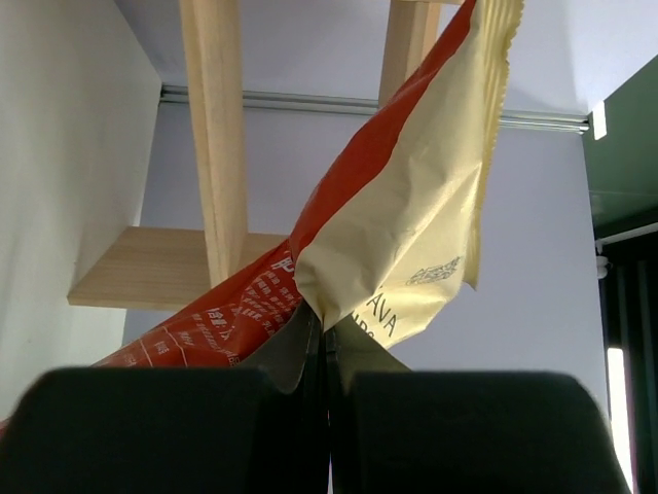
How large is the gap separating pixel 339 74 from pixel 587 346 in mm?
745

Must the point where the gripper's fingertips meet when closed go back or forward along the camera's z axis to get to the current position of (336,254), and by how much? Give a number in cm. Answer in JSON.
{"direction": "back", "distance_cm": 4.4}

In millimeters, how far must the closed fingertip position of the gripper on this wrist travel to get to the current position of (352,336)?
50

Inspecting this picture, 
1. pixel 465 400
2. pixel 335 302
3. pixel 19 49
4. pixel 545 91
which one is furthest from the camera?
pixel 545 91

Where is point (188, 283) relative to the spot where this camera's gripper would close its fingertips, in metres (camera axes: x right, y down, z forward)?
(-0.204, 0.028, 0.431)

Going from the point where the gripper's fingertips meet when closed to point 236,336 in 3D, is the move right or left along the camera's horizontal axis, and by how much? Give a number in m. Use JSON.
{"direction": "left", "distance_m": 0.026}

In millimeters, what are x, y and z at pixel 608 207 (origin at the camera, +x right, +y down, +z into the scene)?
(1819, -284, 2598)

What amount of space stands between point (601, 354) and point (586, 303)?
0.348ft

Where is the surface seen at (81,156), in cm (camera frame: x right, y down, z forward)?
(-35.0, -13.2, 55.7)

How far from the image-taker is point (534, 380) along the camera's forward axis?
0.111 feet

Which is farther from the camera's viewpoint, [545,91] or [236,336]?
[545,91]

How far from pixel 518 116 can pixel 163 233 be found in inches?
31.07

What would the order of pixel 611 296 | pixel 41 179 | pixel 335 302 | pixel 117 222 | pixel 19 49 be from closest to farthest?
pixel 335 302
pixel 19 49
pixel 41 179
pixel 117 222
pixel 611 296

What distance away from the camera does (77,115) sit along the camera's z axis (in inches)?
21.32

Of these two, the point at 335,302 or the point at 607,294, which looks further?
the point at 607,294

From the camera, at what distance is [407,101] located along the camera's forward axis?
0.11 meters

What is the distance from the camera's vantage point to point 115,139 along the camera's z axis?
64.7 cm

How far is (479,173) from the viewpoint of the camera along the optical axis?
126mm

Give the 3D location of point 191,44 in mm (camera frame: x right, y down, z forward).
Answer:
(-132, -196, 379)

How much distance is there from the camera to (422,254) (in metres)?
0.12

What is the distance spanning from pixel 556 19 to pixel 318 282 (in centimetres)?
77.1

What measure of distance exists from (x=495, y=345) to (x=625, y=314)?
2486 millimetres

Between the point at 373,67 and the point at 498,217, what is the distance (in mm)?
404

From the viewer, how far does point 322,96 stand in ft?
2.87

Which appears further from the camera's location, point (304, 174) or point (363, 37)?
point (304, 174)

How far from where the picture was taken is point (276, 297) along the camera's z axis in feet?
0.41

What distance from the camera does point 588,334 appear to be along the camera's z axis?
813mm
